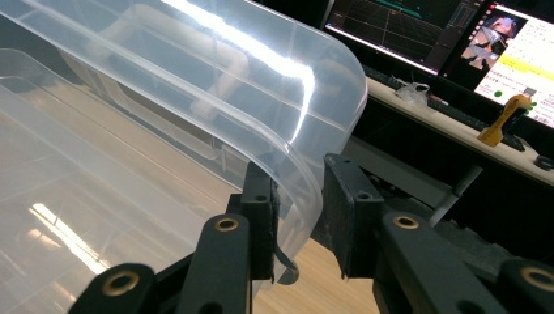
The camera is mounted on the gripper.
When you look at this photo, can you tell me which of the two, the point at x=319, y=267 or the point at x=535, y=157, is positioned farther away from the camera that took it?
The point at x=535, y=157
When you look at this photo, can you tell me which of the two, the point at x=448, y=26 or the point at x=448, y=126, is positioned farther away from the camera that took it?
The point at x=448, y=26
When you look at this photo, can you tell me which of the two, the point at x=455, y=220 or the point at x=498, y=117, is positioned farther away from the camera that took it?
The point at x=455, y=220
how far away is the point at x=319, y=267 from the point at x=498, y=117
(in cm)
95.5 cm
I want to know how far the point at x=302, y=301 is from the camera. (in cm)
35.7 cm
